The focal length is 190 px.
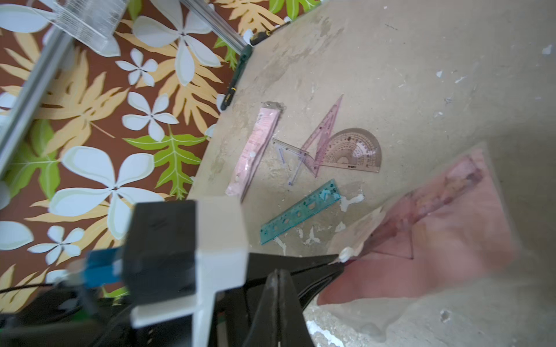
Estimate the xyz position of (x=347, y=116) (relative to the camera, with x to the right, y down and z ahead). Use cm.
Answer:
(10.6, -7.9, 29.3)

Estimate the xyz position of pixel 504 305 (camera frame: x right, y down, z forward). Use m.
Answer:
(0.163, 0.088, 0.139)

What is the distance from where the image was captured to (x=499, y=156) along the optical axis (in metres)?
0.164

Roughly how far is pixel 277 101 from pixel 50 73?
0.535 metres

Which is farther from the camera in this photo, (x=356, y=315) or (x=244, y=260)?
(x=356, y=315)

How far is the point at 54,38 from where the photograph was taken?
0.453 meters

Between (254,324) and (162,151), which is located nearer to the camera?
(254,324)

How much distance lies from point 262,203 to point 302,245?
0.397 feet

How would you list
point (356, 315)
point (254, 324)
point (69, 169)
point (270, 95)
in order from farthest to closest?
point (69, 169), point (270, 95), point (356, 315), point (254, 324)

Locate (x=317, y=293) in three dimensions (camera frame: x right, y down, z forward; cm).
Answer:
(3.4, 9.3, 16.1)

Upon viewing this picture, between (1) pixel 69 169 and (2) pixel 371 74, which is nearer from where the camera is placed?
(2) pixel 371 74

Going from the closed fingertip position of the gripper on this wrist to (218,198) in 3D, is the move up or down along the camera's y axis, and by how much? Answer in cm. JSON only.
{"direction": "up", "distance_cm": 3.9}

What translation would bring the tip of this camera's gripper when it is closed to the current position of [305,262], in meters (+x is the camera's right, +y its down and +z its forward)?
(0.022, 0.013, 0.053)

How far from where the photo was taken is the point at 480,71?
0.634ft

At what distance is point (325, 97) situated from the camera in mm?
339

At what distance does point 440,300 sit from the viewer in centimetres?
16.2

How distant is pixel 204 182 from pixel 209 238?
559 millimetres

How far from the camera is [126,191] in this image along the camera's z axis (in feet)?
1.987

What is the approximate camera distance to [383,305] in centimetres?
18.8

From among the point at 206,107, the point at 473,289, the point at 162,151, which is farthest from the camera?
the point at 206,107

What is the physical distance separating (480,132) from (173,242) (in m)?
0.256

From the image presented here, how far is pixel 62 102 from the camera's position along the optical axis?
493mm

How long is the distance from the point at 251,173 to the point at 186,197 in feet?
1.360

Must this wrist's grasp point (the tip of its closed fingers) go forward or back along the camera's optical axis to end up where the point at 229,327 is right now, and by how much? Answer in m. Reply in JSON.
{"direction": "forward", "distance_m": 0.022}

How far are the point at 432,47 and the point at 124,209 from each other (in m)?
0.799

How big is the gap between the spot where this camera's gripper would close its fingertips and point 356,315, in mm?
161

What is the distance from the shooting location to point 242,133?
0.521 meters
